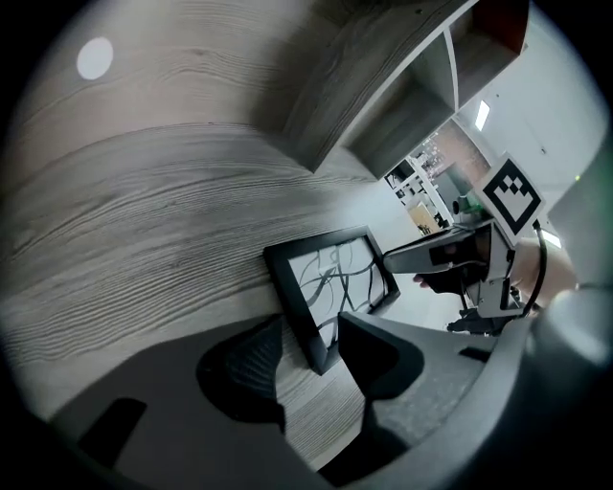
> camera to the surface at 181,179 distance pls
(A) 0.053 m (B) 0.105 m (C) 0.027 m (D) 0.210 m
B
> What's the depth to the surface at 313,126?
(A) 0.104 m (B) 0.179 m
B
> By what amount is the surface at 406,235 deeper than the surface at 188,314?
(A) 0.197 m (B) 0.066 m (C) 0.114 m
A
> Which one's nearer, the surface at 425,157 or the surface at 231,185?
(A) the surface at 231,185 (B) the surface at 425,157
A
